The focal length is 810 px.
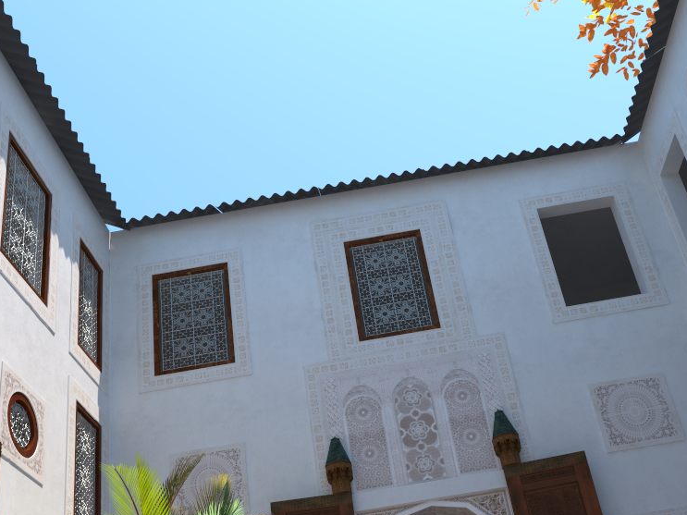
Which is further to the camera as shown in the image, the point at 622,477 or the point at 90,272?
the point at 90,272

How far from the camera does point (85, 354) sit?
5944 mm

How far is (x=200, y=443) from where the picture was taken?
5.96 metres

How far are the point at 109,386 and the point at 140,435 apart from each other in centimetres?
51

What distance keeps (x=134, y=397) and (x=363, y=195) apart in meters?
2.58

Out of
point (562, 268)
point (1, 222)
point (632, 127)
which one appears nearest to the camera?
point (1, 222)

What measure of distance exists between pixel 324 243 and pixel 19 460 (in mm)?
3166

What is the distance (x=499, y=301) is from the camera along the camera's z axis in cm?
638

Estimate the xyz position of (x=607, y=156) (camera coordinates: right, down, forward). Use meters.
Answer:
(2.26, -0.85, 7.10)

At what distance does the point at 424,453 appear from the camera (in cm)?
571

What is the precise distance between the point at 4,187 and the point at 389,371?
9.57 feet

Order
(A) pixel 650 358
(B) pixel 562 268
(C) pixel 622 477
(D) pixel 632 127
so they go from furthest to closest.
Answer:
(B) pixel 562 268 > (D) pixel 632 127 > (A) pixel 650 358 > (C) pixel 622 477

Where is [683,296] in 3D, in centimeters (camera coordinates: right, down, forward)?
(263, 30, 623)

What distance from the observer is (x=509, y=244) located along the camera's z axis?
6688 mm

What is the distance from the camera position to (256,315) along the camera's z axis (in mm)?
6567

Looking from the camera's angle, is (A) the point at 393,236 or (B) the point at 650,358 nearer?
(B) the point at 650,358

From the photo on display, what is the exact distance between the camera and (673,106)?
249 inches

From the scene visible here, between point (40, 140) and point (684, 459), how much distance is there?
5090 mm

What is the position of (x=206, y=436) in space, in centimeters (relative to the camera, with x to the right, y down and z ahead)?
(-103, 134, 599)

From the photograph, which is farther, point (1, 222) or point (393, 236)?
point (393, 236)

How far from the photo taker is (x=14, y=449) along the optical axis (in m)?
4.49

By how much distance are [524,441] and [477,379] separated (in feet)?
1.97

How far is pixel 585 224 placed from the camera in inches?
316
